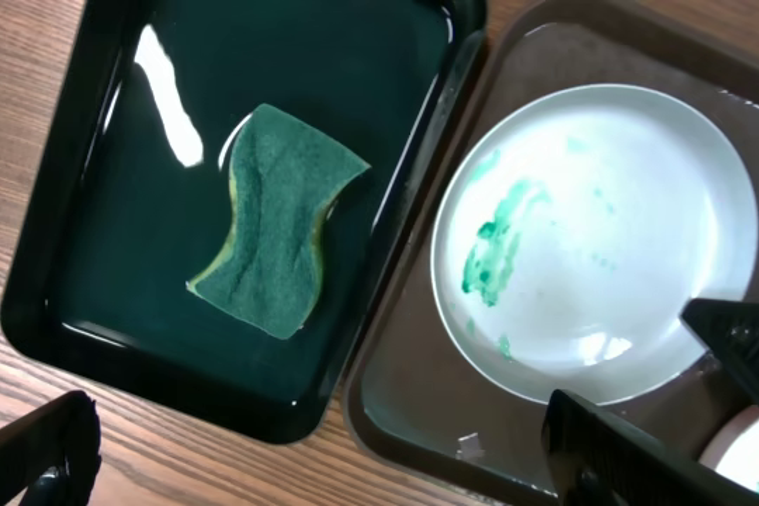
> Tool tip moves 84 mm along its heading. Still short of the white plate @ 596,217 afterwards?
yes
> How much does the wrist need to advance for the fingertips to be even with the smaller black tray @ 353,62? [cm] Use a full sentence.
The gripper's remaining advance to be level with the smaller black tray @ 353,62 is 21.3 cm.
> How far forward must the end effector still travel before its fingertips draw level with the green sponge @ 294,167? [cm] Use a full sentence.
The forward offset of the green sponge @ 294,167 from the gripper's fingertips along the gripper's pointing direction is 16.7 cm.
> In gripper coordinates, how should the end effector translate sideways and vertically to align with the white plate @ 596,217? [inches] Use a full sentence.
In the gripper's own frame, pointing the fingers straight at the white plate @ 596,217 calls for a shift of 6.6 in right and 1.1 in down.
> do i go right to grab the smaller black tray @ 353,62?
yes
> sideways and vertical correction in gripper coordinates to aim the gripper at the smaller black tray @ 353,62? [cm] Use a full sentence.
To center the smaller black tray @ 353,62 on the tool axis, the gripper moves 1.8 cm right and 5.6 cm up.
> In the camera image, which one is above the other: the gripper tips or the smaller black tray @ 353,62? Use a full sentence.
The smaller black tray @ 353,62 appears above the gripper tips in the camera image.
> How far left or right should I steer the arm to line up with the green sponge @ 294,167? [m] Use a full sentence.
Taken left-right from the claw, the green sponge @ 294,167 is located 0.014 m left.
